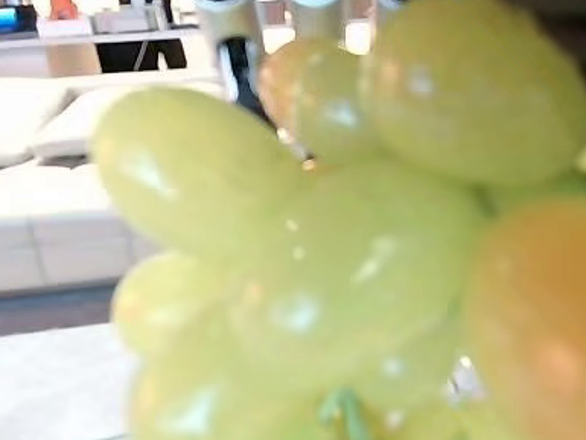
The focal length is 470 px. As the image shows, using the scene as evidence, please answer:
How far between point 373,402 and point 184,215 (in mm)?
46

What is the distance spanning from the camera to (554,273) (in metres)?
0.06

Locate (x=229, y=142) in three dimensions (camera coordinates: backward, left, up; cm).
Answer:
(-7.4, 1.0, 1.2)

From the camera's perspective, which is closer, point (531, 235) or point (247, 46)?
point (531, 235)

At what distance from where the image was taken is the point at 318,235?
0.219ft

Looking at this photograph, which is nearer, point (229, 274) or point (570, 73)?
point (570, 73)

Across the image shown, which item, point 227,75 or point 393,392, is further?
point 227,75

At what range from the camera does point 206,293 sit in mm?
83

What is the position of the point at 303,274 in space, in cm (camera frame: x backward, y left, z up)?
(-6.6, -0.2, -0.8)

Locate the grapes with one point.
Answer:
(366, 302)

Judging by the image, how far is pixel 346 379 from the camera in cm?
7.3

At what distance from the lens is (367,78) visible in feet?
0.23

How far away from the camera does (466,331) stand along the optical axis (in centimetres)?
6.5

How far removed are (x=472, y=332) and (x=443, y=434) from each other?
0.04 meters

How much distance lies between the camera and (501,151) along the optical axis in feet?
0.19

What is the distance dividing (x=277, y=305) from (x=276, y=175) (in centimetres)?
1.9

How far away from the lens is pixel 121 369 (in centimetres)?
135.9
